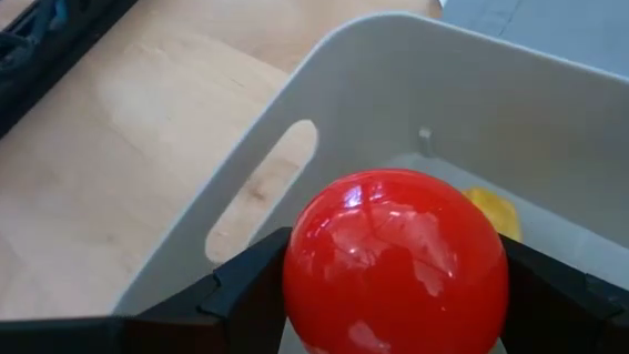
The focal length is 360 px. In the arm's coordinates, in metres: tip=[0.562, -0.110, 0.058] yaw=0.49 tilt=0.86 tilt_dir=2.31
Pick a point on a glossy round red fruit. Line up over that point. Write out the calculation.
Glossy round red fruit: pixel (394, 273)
Where the gripper would land: (391, 248)
Gap right in the picture ≈ 0.008 m
Gap up in the picture ≈ -0.017 m
Picture right, in the arm's axes = (cos(yaw), sin(yaw)) = (cos(0.49), sin(0.49)) = (0.882, 0.471)
Picture up, in the arm's axes = (-sin(yaw), cos(yaw)) = (-0.471, 0.882)
Move = gap right × picture right + gap up × picture up = 0.008 × (0.882, 0.471) + (-0.017) × (-0.471, 0.882) = (0.015, -0.011) m
Goal = tip + move = (0.562, -0.110) + (0.015, -0.011) = (0.577, -0.121) m
Length of the move = √(0.015² + (-0.011)²) = 0.019 m
Lined up to begin with (within 0.02 m)? 0.019 < 0.02, so yes
